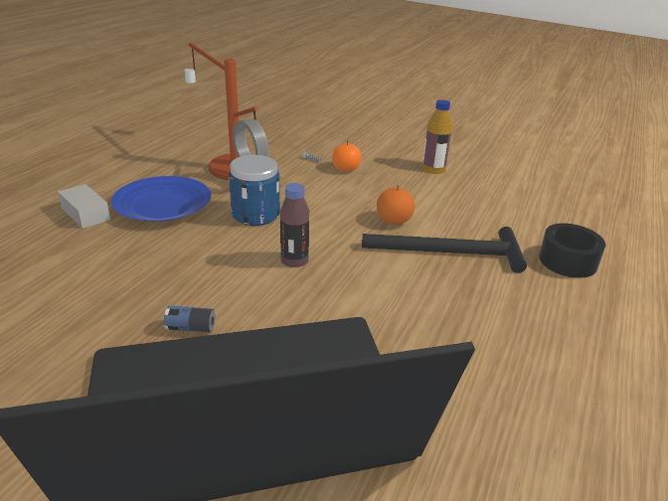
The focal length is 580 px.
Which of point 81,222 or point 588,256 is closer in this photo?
point 588,256

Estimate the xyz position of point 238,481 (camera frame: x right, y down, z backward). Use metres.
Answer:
(-0.095, 0.229, -0.586)

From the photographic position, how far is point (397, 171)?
4.215ft

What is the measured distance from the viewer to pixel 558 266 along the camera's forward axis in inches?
38.04

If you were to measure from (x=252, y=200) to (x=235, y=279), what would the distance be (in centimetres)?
17.1

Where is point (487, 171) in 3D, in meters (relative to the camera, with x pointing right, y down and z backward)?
(0.349, -0.180, -1.306)

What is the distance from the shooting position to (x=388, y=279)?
940 mm

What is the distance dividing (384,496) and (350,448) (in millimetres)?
75

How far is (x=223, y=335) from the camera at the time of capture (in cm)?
79.8

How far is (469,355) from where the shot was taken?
48.8 cm

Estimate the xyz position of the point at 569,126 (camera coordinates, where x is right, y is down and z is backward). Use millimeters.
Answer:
(650, -343, -1577)

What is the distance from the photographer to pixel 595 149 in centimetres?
144.7

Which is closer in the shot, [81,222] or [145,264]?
[145,264]

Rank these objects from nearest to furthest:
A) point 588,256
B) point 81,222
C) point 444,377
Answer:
point 444,377 < point 588,256 < point 81,222

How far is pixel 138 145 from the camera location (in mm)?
1338

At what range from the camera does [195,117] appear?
4.912 feet

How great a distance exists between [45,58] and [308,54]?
2.727ft

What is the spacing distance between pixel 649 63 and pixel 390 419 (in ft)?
7.347

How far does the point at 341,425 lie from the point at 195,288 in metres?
0.436

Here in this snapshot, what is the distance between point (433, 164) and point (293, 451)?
0.847 m

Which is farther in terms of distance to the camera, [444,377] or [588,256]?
[588,256]

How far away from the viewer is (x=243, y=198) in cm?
103.2

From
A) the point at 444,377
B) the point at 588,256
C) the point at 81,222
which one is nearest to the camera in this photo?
the point at 444,377
